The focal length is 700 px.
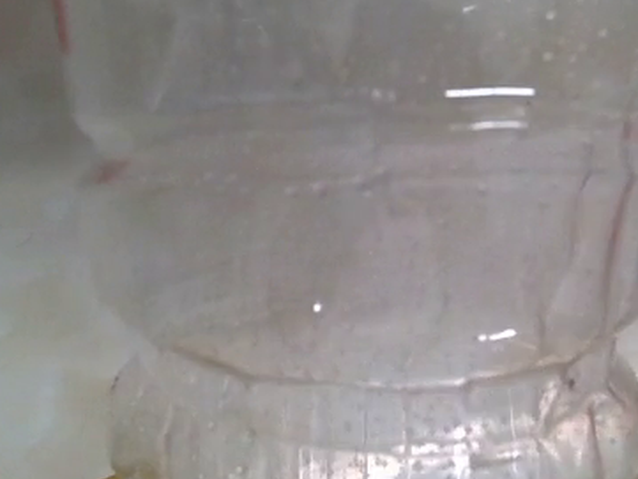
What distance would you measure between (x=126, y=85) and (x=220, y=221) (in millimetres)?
39

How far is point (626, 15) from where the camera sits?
0.160 m

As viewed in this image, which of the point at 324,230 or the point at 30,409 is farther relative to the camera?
the point at 30,409

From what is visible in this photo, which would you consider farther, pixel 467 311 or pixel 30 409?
pixel 30 409

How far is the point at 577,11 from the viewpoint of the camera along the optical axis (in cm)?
15.9

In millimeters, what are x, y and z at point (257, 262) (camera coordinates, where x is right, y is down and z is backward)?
(-13, 5, -147)

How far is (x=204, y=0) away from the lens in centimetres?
15.8

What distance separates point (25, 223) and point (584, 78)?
13.4cm

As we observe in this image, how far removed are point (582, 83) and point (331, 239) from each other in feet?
0.236

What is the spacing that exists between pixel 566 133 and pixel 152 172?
9.6 cm

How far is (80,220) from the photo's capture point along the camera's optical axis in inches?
6.44

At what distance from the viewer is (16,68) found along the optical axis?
0.158m

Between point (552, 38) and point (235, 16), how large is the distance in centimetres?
7.3

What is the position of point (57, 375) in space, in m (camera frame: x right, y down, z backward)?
(-0.062, 0.033, -0.171)

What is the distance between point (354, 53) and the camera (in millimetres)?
158

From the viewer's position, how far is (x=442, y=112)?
0.524 feet

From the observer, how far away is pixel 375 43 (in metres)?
0.158

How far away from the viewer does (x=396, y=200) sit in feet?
0.489

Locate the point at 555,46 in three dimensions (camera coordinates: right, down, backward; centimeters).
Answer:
(5.6, -4.5, -16.0)
